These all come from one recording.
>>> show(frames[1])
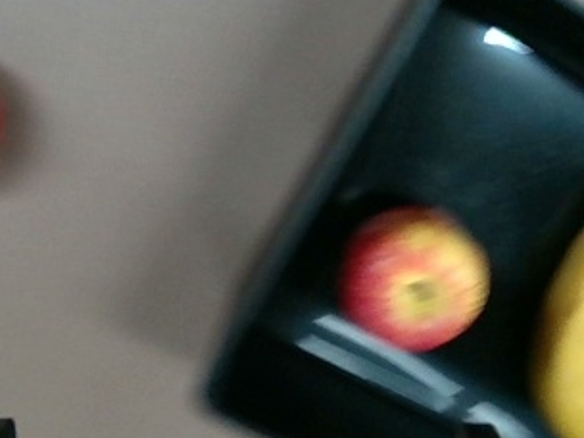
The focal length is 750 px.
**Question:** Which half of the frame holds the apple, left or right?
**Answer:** right

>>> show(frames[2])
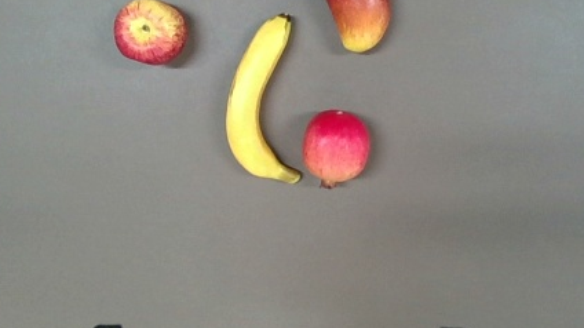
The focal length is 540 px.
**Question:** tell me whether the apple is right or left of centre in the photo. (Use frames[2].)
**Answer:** left

